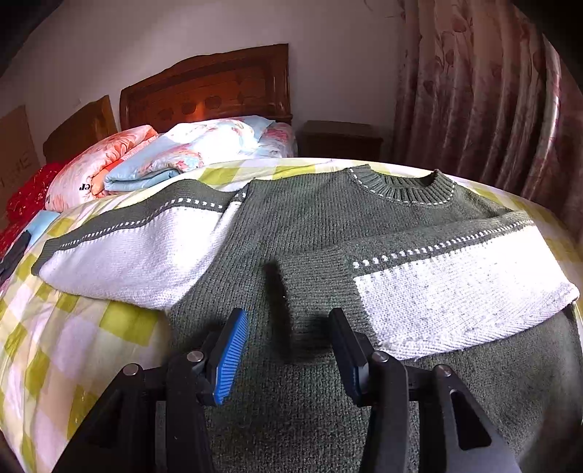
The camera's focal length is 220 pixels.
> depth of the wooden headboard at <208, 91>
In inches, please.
Approx. 47.5 inches.
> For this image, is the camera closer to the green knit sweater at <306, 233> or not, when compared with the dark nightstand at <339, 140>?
Yes.
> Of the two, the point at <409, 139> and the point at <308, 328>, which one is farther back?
The point at <409, 139>.
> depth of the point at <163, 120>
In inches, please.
Approx. 52.9 inches.
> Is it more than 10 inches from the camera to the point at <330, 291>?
No.
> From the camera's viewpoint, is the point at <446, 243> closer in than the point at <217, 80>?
Yes.
